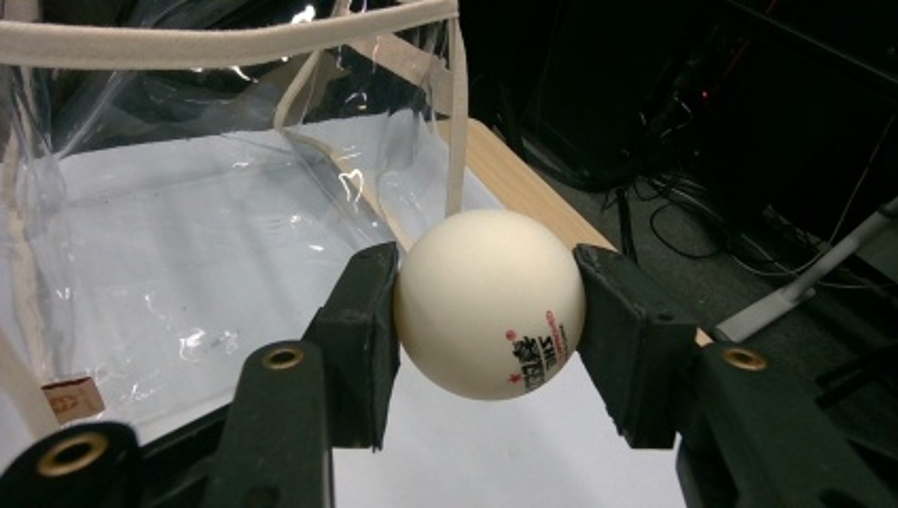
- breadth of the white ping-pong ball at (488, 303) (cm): 3.7
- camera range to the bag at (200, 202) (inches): 14.8
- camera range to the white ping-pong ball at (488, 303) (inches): 3.2
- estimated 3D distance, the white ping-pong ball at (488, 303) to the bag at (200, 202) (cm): 36.5
